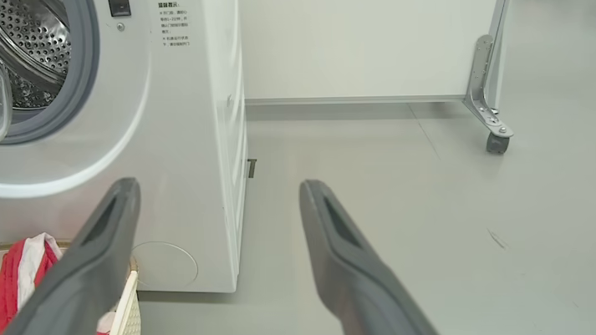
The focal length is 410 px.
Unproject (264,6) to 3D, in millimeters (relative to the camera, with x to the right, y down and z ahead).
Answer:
(-80, -369, 968)

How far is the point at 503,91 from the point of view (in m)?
1.326

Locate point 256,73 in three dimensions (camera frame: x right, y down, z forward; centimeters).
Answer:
(-10.7, -23.6, 104.8)

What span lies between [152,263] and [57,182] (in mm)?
175

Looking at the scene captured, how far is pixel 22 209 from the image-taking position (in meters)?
0.482

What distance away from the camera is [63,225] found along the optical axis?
0.504m

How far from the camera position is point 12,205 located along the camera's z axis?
1.564ft

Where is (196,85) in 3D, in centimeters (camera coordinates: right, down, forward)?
(-10.9, -8.8, 43.5)

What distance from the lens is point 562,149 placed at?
1047 mm

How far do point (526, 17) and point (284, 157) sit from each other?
4.990 ft

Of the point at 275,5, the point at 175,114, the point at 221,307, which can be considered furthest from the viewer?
the point at 275,5

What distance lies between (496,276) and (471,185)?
0.252m

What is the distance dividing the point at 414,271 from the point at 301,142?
46.1cm

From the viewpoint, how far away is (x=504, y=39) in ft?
3.478

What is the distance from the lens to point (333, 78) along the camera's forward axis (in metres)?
1.072

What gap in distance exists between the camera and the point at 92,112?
453 mm

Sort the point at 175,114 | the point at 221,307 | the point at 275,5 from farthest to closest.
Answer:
the point at 275,5, the point at 221,307, the point at 175,114

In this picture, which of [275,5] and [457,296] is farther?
[275,5]

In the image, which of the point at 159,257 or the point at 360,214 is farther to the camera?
the point at 360,214

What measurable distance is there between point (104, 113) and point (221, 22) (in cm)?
17.3

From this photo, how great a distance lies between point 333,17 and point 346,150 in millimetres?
308

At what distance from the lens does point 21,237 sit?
50.4 cm
